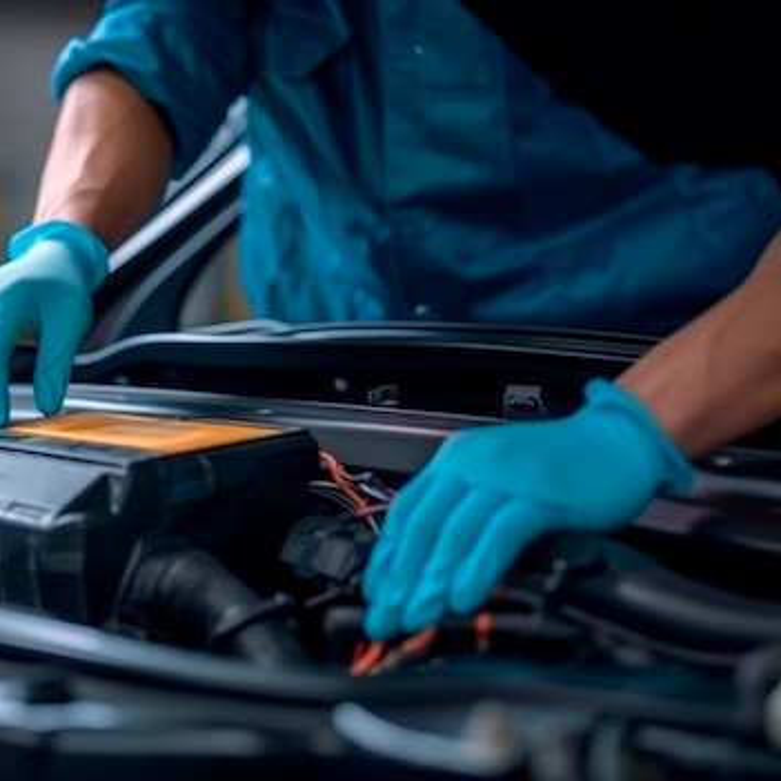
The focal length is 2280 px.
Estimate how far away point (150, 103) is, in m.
1.899
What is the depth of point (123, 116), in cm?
187.9
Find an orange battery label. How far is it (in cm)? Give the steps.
Position in the image: (145, 432)
Endpoints: (10, 428), (281, 432)
Span in the image = √((281 - 10)² + (432 - 428)²) = 271 px
Real span ≈ 16.7 cm
Depth = focal length × real span / span in the image = 2280 × 16.7 / 271 = 140.5 cm
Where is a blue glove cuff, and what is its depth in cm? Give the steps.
Position in the image: (648, 428)
Endpoints: (595, 381), (690, 488)
Span in the image = √((690 - 595)² + (488 - 381)²) = 143 px
Real span ≈ 8.3 cm
Depth = focal length × real span / span in the image = 2280 × 8.3 / 143 = 132.3 cm
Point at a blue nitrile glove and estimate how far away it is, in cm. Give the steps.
Position in the image: (512, 503)
Endpoints: (363, 590), (657, 423)
Span in the image = √((657 - 363)² + (590 - 423)²) = 338 px
Real span ≈ 18.7 cm
Depth = focal length × real span / span in the image = 2280 × 18.7 / 338 = 126.1 cm
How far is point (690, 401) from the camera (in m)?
1.327
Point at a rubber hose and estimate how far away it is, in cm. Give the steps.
Position in the image: (210, 606)
Endpoints: (136, 566), (308, 661)
Span in the image = √((308 - 136)² + (661 - 566)²) = 196 px
Real span ≈ 11.0 cm
Depth = focal length × real span / span in the image = 2280 × 11.0 / 196 = 128.0 cm
